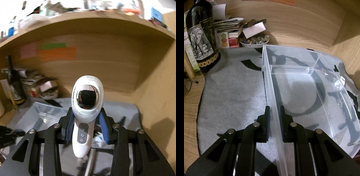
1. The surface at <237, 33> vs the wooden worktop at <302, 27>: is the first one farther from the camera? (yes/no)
no
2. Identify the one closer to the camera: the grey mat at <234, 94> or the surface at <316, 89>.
grey mat at <234, 94>
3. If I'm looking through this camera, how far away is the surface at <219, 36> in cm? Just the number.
17.1
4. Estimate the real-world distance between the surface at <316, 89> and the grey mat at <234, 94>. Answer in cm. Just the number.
20.7
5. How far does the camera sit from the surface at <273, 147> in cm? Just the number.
11.7
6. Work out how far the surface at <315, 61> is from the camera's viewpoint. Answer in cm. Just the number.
20.8
